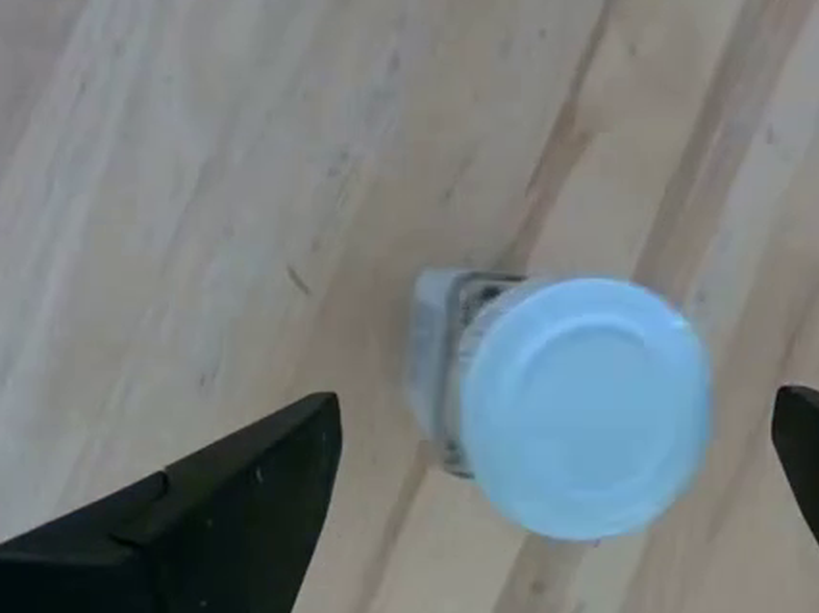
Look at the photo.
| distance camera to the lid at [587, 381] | 10.3 cm |
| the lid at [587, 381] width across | 4.3 cm |
